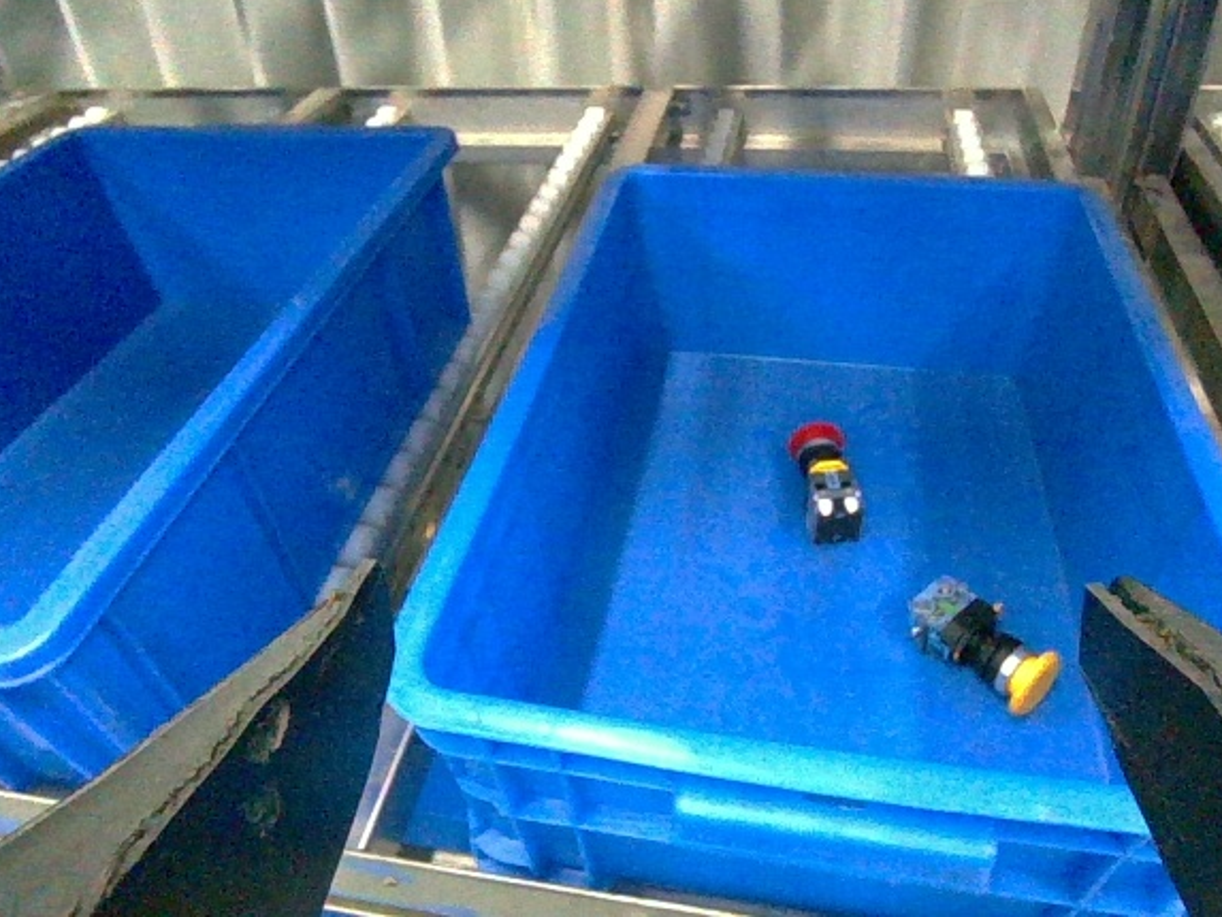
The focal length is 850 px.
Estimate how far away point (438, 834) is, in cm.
41.4
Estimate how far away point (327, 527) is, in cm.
54.9
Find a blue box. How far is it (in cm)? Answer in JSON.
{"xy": [660, 687], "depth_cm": 47.6}
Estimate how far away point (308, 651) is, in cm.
8.2
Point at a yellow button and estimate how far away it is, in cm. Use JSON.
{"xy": [1035, 672], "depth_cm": 44.0}
